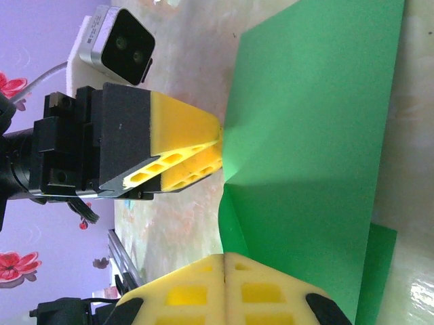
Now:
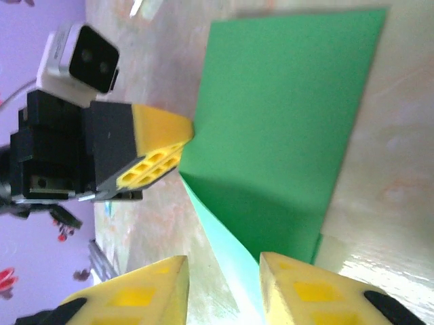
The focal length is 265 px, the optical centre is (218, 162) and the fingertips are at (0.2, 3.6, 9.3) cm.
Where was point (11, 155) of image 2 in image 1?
[33, 143]
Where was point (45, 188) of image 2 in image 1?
[63, 182]
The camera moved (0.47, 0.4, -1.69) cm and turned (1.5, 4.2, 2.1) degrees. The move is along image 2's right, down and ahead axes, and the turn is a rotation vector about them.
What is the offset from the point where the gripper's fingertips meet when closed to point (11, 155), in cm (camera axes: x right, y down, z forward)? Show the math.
Same point in image 1: (33, 143)
Lens distortion: small
Corrected for the turn = (33, 143) rotated by (-1.5, -4.2, -2.1) degrees = (2, 157)
Parallax in x = 2 − 11 = -9 px, too small to triangulate
Depth ≈ 15.6 cm
Right of the camera ≈ -12.4 cm
Down from the camera ≈ -0.5 cm
Offset = (right, down, depth) − fingertips = (-12.4, -0.5, 15.6) − (0.2, 3.6, 9.3) = (-12.6, -4.1, 6.3) cm
If I closed now, would that point be between the fingertips? no
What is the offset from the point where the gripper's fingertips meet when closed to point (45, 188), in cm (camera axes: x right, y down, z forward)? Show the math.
Same point in image 1: (63, 182)
Lens distortion: too large to triangulate
Depth ≈ 16.0 cm
Right of the camera ≈ -10.6 cm
Down from the camera ≈ 1.6 cm
Offset = (right, down, depth) − fingertips = (-10.6, 1.6, 16.0) − (0.2, 3.6, 9.3) = (-10.8, -2.0, 6.7) cm
If I closed now, would that point be between the fingertips? no
